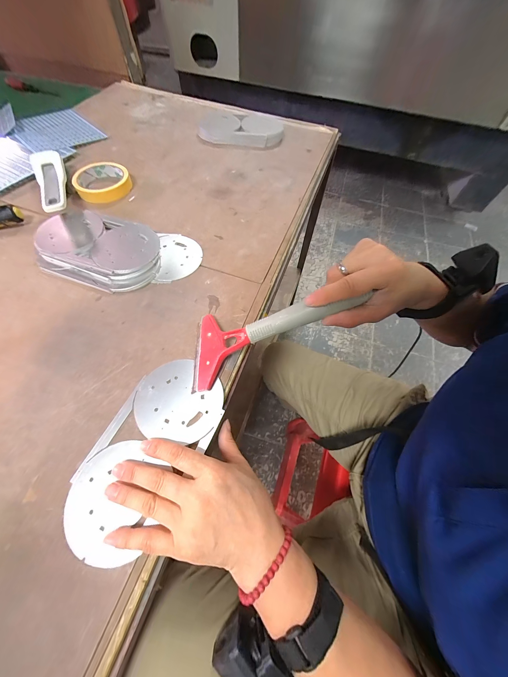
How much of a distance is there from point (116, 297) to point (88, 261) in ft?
0.244

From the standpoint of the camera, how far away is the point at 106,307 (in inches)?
12.65

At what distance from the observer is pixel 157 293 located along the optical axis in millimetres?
336

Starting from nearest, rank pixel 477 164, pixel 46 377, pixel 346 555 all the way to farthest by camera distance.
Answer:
pixel 46 377, pixel 346 555, pixel 477 164

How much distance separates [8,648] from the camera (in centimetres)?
17.3

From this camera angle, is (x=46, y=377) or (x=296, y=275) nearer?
(x=46, y=377)

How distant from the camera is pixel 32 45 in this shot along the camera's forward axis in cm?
75.1

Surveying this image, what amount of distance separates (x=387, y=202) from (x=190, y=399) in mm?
1886

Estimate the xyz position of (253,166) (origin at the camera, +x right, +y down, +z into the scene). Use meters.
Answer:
(-0.002, -0.366, 0.505)

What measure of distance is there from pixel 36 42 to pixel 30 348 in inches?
43.61

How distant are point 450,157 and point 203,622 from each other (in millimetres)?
1717

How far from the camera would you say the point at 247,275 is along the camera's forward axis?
0.359m

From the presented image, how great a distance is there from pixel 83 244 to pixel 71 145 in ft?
1.100

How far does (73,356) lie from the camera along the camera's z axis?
287 millimetres

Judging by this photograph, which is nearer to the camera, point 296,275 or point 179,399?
point 179,399

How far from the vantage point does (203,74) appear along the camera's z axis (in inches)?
51.28

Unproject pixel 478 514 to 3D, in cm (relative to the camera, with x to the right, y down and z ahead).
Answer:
(15.9, 12.5, 16.8)

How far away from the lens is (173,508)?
204mm

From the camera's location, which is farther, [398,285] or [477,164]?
[477,164]

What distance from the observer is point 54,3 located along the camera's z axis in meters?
0.653

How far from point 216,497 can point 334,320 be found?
20.0 centimetres

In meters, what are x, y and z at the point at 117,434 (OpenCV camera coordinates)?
(-0.142, 0.100, 0.247)

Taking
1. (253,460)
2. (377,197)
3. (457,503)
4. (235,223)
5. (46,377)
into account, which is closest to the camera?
(457,503)
